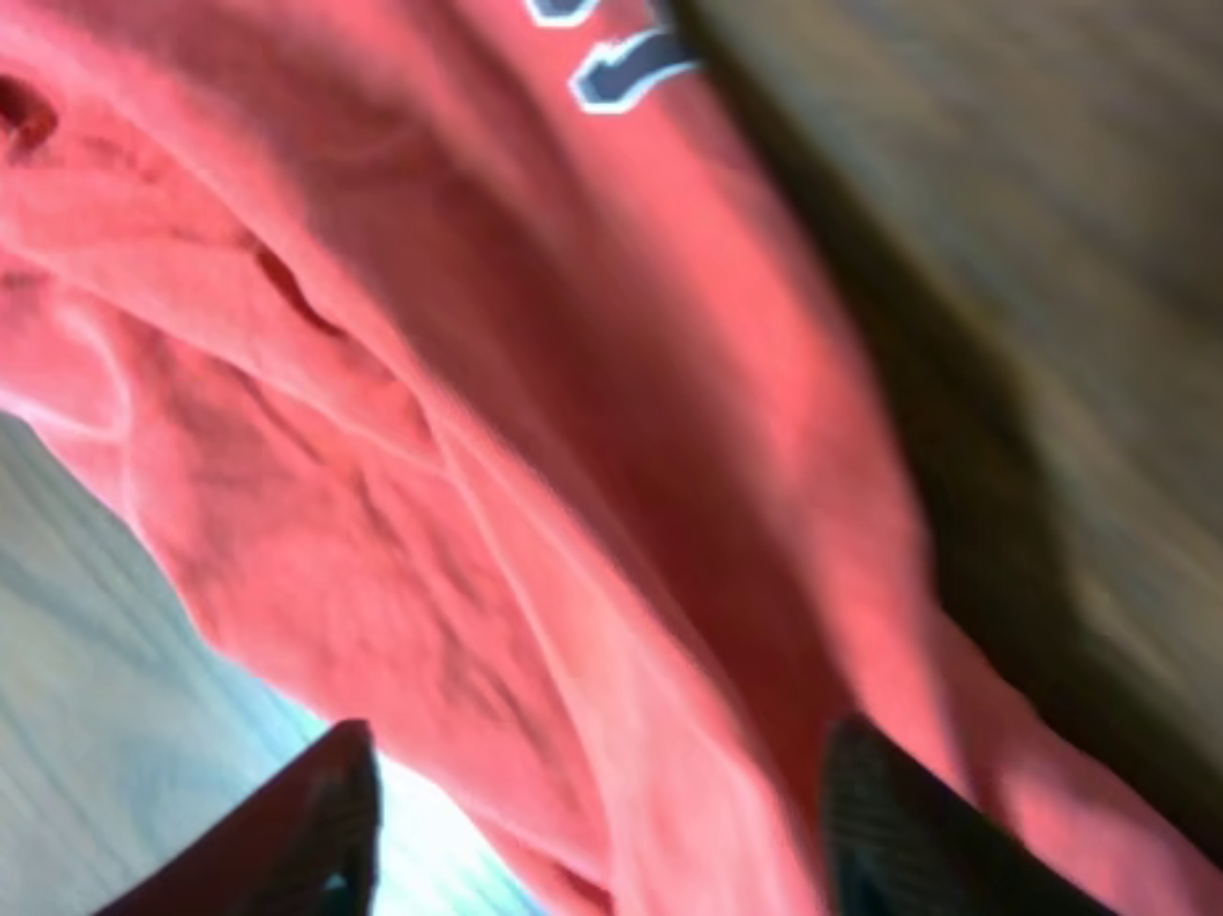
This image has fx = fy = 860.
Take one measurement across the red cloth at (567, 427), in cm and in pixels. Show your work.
Actual size ~ 15.1 cm
Endpoints: (325, 711), (769, 191)
Size in the image = sqrt((769 - 325)**2 + (711 - 191)**2) = 684 px
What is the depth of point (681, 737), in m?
0.160
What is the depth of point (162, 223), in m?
0.184
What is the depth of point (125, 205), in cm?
18.5
